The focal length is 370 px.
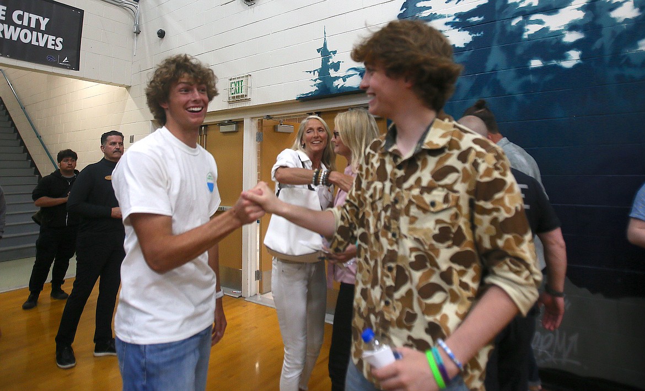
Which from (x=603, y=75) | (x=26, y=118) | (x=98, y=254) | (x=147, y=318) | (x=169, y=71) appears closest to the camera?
(x=147, y=318)

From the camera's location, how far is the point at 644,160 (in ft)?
7.13

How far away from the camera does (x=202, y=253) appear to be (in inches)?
44.7

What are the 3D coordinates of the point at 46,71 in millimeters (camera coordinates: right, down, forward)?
(-3508, -1577, 4691)

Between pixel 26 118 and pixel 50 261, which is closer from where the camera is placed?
pixel 50 261

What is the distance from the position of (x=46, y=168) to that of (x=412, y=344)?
894 centimetres

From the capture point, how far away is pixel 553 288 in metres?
1.72

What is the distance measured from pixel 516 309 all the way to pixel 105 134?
3.32 metres

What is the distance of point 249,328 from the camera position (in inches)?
135

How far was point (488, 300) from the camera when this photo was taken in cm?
73

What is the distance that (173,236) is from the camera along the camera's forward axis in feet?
3.58

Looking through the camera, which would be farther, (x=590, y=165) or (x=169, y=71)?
(x=590, y=165)

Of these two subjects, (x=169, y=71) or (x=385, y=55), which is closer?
(x=385, y=55)

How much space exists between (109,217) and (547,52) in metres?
3.34

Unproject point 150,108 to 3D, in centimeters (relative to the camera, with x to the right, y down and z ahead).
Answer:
(-69, -35, 149)

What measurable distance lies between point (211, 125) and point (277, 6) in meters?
1.69

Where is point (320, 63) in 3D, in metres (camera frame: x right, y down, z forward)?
(-0.02, -1.26, 3.52)

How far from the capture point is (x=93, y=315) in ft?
12.3

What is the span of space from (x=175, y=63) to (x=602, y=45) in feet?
8.14

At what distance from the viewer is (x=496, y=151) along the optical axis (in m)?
0.78

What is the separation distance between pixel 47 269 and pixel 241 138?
255 centimetres

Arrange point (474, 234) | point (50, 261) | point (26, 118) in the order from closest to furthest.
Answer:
point (474, 234)
point (50, 261)
point (26, 118)

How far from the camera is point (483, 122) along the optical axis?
1996mm
